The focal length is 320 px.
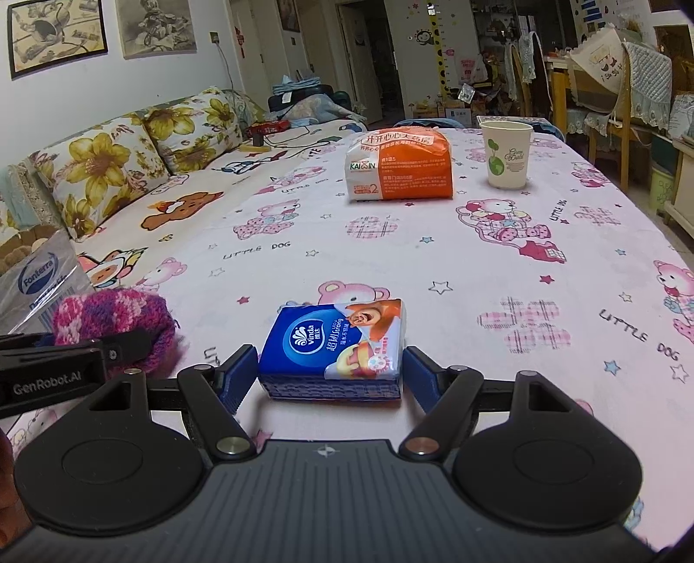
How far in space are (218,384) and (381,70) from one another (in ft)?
15.60

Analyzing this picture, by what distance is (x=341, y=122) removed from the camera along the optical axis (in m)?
1.51

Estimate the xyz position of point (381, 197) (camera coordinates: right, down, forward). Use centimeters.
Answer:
(5.8, -8.5, 34.9)

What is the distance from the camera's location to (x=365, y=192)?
35.0 centimetres

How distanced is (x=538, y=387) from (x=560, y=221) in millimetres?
253

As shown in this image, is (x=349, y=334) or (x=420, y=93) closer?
(x=349, y=334)

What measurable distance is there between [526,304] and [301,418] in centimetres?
14.8

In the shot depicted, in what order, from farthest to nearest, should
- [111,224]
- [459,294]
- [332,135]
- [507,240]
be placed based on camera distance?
[332,135], [111,224], [507,240], [459,294]

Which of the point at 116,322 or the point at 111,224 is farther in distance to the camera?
the point at 111,224

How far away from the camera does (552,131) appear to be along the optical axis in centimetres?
65.3

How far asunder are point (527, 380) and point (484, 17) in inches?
183.09

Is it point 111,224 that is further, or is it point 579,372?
point 111,224

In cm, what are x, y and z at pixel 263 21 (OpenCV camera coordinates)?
(-58.0, -222.9, 214.4)

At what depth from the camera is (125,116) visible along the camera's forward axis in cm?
95.0

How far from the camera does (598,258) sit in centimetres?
19.1

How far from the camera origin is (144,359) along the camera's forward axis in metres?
0.15

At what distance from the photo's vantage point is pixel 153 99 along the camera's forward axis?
1257mm

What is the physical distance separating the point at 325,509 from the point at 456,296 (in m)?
0.18

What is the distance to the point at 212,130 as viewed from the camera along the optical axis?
125.4cm

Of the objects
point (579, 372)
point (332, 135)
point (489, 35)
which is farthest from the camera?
point (489, 35)

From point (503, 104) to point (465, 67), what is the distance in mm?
600

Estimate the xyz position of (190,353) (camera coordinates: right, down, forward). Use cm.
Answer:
(-9.1, 5.2, 19.5)

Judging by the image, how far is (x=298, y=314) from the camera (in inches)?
5.94
